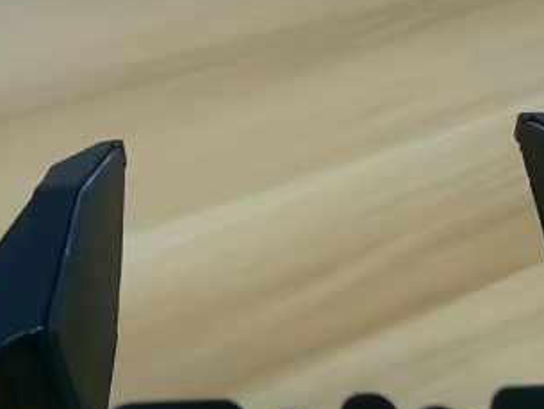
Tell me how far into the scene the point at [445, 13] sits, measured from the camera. Somewhere near 45.0 cm.
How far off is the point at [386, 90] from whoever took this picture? Approximately 40.4 cm.
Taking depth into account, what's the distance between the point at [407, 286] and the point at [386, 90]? Approximately 12.9 cm.
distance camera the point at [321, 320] Somewhere near 31.3 cm.
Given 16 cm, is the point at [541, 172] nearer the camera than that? Yes
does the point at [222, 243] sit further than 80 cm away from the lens No
